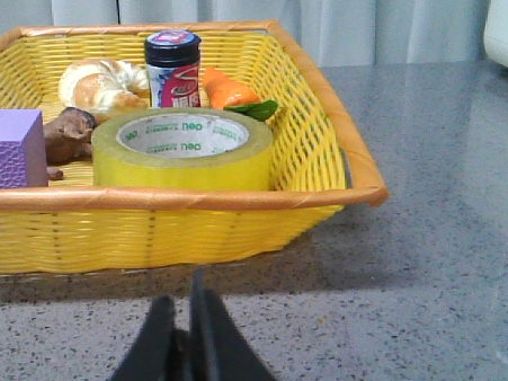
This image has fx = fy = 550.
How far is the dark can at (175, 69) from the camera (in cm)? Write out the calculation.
Actual size ≈ 4.4 cm
Opposite edges: (146, 69), (198, 69)
Size in the image = 198 - 146 = 52 px
Depth = focal length · actual size / size in the image = 550 · 4.4 / 52 = 46.5 cm
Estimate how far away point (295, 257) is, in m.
0.312
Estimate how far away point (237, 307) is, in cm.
27.3
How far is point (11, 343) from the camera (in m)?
0.257
